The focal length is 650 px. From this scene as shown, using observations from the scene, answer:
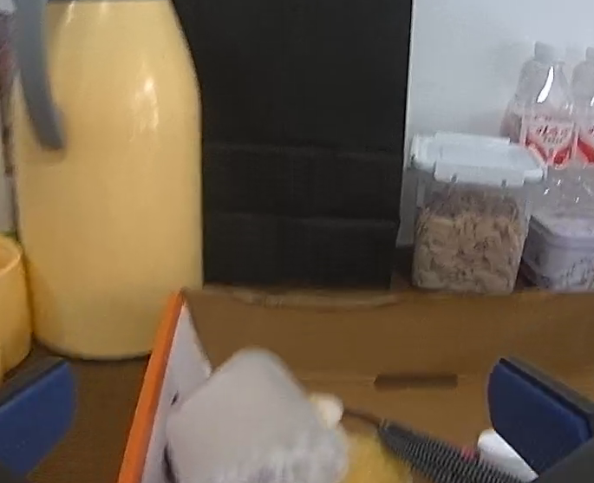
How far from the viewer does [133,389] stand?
42.1 centimetres

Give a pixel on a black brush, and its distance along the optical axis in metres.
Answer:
(449,457), 0.266 metres

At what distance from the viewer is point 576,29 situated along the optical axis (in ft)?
2.03

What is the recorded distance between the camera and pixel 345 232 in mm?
572

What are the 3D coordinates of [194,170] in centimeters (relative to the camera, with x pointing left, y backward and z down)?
(7.4, -46.4, -5.1)

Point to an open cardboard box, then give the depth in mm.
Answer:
(410,336), 429 mm

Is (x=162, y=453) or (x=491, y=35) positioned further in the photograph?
(x=491, y=35)

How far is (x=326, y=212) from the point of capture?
0.57 m

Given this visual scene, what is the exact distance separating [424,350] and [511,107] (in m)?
0.33

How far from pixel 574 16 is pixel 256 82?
35.5cm

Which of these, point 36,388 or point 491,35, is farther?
point 491,35

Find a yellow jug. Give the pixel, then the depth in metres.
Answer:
(107, 162), 0.404 metres

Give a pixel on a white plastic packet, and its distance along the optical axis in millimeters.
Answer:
(254, 448), 237 millimeters

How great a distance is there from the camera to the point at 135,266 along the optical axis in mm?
435

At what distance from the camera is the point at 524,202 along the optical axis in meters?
0.54

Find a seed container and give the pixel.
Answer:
(471, 214)

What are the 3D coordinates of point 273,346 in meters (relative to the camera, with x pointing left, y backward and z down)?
(0.015, -0.426, 0.069)

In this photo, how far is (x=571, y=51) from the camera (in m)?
0.63

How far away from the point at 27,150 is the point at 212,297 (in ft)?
0.52

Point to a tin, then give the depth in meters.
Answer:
(584, 249), 0.561 meters

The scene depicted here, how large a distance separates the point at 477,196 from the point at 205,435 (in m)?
0.37

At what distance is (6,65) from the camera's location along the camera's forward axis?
49.1 centimetres

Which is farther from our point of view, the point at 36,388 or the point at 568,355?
the point at 568,355
